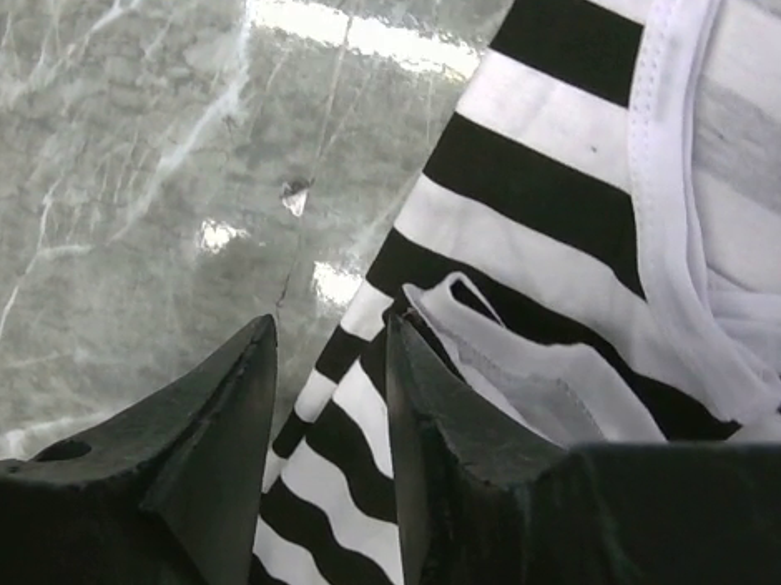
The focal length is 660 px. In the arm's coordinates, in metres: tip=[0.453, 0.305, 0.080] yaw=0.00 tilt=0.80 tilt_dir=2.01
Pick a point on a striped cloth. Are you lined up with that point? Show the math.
Striped cloth: at (517, 205)
Where the gripper would land if lowered vertically: (408, 284)
Error right in the picture: about 0.032 m
Error up in the picture: about 0.025 m
Picture right, in the arm's axes = (cos(yaw), sin(yaw)) = (cos(0.00), sin(0.00)) = (1.000, 0.000)
Picture up, in the arm's axes = (-sin(yaw), cos(yaw)) = (0.000, 1.000)
Move = error right * picture right + error up * picture up = 0.032 * (1.000, 0.000) + 0.025 * (0.000, 1.000) = (0.032, 0.025) m
Target = tip + move = (0.453, 0.305) + (0.032, 0.025) = (0.485, 0.330) m
Distance to move = sqrt(0.032^2 + 0.025^2) = 0.041 m
Lined up (within 0.02 m)? 0.041 >= 0.02, so no
